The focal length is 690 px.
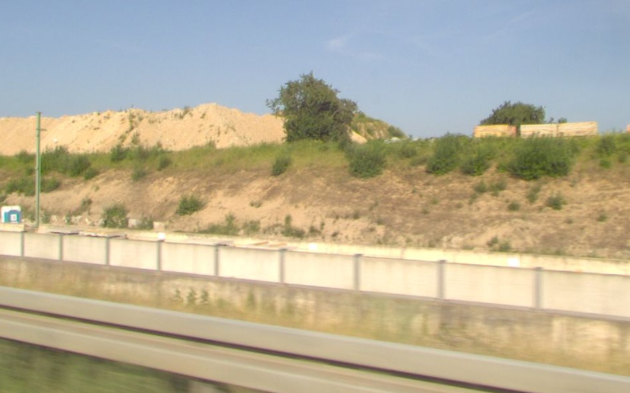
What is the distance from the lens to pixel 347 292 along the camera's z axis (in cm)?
1972

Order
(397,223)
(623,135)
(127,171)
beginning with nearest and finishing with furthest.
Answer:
(397,223)
(623,135)
(127,171)

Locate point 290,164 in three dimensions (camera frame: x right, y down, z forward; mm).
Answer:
(-2009, -2593, 57147)

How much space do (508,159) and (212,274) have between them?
30.3 metres

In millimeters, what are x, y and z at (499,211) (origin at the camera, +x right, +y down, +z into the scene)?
(11263, 851, 42205)

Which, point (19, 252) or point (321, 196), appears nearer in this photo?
point (19, 252)

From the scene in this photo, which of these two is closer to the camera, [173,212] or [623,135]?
[623,135]

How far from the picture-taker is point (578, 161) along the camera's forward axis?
148ft

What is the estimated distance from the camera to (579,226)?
38496 mm

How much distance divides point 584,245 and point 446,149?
1420 centimetres

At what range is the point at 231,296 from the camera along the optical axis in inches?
817

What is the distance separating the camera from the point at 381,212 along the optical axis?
45476 millimetres

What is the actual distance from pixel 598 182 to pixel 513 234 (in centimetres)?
737

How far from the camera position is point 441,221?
1681 inches

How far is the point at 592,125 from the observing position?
169 feet

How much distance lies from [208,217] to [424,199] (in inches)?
686

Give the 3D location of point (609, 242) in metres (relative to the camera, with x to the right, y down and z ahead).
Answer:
(15.49, 2.30, 36.51)

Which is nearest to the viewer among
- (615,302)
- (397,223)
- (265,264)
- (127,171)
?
(615,302)

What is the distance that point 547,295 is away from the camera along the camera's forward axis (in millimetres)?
16867

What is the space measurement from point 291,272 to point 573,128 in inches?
1498

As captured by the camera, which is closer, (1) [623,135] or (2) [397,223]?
(2) [397,223]

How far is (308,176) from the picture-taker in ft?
177

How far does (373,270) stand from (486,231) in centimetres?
2275
